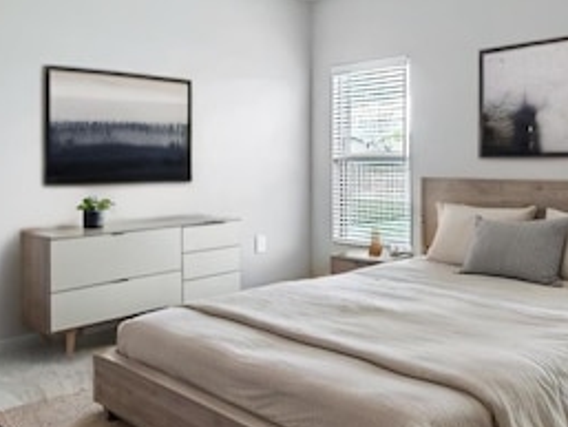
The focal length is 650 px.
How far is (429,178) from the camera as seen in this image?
473 centimetres

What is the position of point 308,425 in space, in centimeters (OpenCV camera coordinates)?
(10, 67, 215)

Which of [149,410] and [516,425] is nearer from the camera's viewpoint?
[516,425]

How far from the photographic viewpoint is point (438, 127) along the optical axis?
4.70 metres

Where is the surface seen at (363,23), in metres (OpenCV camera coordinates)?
(0.68, -1.59, 5.23)

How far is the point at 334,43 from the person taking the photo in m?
5.53

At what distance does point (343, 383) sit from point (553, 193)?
2.45 metres

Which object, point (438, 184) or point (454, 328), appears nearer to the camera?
point (454, 328)

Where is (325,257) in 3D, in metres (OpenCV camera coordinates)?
(0.41, 0.38, 5.85)

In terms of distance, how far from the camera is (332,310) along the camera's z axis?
2981 mm

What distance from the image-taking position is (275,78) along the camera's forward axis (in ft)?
18.4

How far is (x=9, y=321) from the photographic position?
4.56 m

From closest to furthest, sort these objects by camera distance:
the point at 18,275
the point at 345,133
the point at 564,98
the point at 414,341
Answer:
the point at 414,341 → the point at 564,98 → the point at 18,275 → the point at 345,133

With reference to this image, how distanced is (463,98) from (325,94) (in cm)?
150

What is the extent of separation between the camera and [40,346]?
182 inches

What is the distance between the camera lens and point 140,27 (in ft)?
15.9

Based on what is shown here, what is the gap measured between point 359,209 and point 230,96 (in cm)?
141

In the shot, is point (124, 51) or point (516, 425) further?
point (124, 51)

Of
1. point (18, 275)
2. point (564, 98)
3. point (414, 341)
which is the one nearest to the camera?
point (414, 341)

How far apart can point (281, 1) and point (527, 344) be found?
4090mm

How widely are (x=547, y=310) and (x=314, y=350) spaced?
1046 millimetres

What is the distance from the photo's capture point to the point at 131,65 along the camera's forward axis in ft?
15.9

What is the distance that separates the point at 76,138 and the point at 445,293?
2.78m
